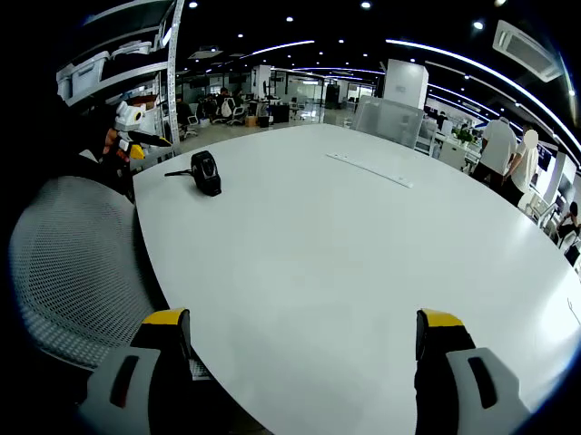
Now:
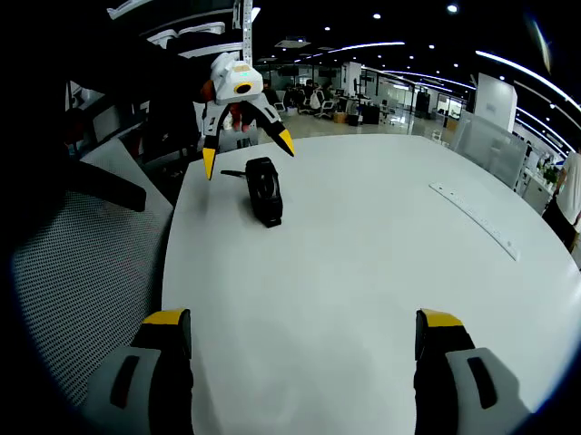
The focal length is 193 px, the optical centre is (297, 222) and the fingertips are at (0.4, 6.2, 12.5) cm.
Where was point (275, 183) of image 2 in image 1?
[214, 166]
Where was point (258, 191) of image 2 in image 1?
[204, 172]
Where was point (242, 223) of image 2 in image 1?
[194, 199]
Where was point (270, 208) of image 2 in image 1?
[212, 184]
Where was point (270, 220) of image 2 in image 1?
[214, 190]
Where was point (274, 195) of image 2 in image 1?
[214, 173]
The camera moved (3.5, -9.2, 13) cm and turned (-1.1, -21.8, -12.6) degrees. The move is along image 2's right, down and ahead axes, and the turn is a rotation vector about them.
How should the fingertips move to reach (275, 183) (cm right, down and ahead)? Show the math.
Same point in image 1: (214, 166)
Lens distortion: too large to triangulate
Estimated depth ≈ 28.2 cm
Right of the camera = (x - centre x) * depth / focal length = (275 - 297) * 28.2 / 193 = -3.2 cm
Down from the camera = (y - centre y) * depth / focal length = (183 - 222) * 28.2 / 193 = -5.7 cm
Offset = (right, down, depth) - fingertips = (-3.2, -5.7, 28.2) - (0.4, 6.2, 12.5) = (-3.6, -11.9, 15.7) cm
Would closing now pinch that exact spot? no
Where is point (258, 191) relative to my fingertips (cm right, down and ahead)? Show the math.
Same point in image 1: (204, 172)
Lens distortion: too large to triangulate
Estimated depth ≈ 28.9 cm
Right of the camera ≈ -6.0 cm
Down from the camera ≈ -4.8 cm
Offset = (right, down, depth) - fingertips = (-6.0, -4.8, 28.9) - (0.4, 6.2, 12.5) = (-6.4, -11.0, 16.4) cm
Would closing now pinch that exact spot? no
